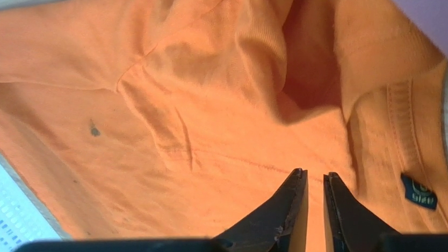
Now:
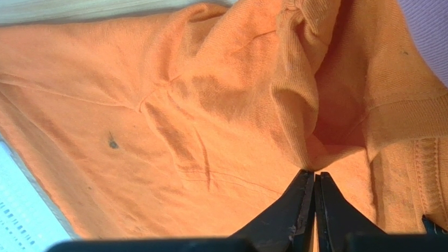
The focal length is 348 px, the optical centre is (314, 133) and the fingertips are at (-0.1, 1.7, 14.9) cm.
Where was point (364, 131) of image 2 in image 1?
[338, 89]
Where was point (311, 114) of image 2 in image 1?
[280, 66]
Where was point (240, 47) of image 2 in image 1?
[209, 8]
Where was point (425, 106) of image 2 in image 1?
[391, 46]
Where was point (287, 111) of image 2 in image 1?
[257, 68]
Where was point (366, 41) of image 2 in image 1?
out of view
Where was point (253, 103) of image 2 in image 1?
[224, 63]
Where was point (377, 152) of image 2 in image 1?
[353, 111]
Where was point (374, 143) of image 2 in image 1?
[348, 99]
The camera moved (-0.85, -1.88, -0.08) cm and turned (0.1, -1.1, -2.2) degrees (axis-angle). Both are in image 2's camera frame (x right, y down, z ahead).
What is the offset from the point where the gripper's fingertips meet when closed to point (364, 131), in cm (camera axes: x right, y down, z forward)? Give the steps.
Match in image 1: (338, 89)
Lens distortion: small
Without the rotation = (338, 89) rotated by (-0.1, 1.1, 2.2) degrees = (346, 91)
Disparity in y = 91 - 131 = -40 px
Pixels from centre = 91 - 133 = -42 px
Depth = (focal length · move down - pixels from centre · move ahead) / disparity = (348 · (-1.88) - (-42) · (-0.08)) / (-40) = (-654.24 - 3.36) / (-40) = -657.6 / (-40) = 16.4 cm
Right of the camera = (x - centre x) · depth / focal length = (364 - 314) · 16.4 / 348 = 2.4 cm
Down from the camera = (y - centre y) · depth / focal length = (131 - 133) · 16.4 / 348 = -0.1 cm
From the fingertips = (right, down, depth) - fingertips = (2.4, -0.1, 16.4) - (-0.1, 1.7, 14.9) = (2.5, -1.8, 1.5) cm
Between the fingers? no
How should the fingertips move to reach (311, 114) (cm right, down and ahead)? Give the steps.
Match in image 1: (280, 66)
Lens distortion: small
Without the rotation = (280, 66) rotated by (-0.1, 1.1, 2.2) degrees = (289, 66)
Disparity in y = 66 - 114 = -48 px
Pixels from centre = 66 - 133 = -67 px
Depth = (focal length · move down - pixels from centre · move ahead) / disparity = (348 · (-1.88) - (-67) · (-0.08)) / (-48) = (-654.24 - 5.36) / (-48) = -659.6 / (-48) = 13.7 cm
Right of the camera = (x - centre x) · depth / focal length = (311 - 314) · 13.7 / 348 = -0.1 cm
Down from the camera = (y - centre y) · depth / focal length = (114 - 133) · 13.7 / 348 = -0.7 cm
From the fingertips = (right, down, depth) - fingertips = (-0.1, -0.7, 13.7) - (-0.1, 1.7, 14.9) = (0.0, -2.4, -1.2) cm
Between the fingers? no
